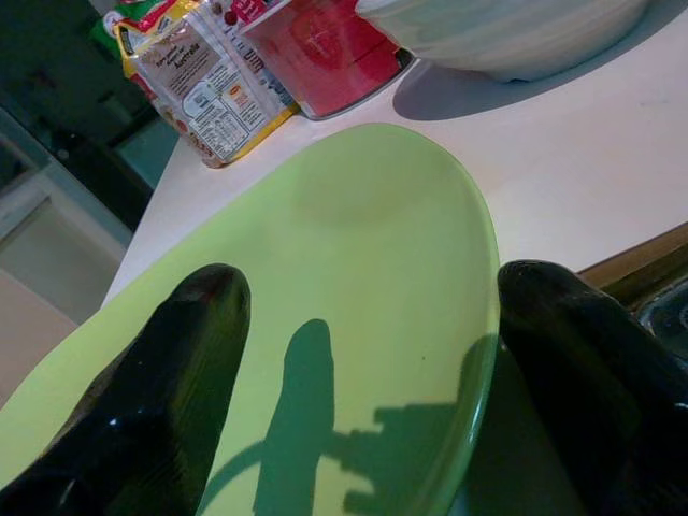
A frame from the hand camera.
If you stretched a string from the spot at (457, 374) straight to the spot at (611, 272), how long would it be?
Around 4.7 centimetres, point to point.
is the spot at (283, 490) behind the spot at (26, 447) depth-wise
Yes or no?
no
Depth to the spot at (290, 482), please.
10.7 centimetres or so.
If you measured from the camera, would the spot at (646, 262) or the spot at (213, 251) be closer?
The spot at (646, 262).
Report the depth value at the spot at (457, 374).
9.3 centimetres, roughly.
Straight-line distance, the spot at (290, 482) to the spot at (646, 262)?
roughly 10.0 centimetres
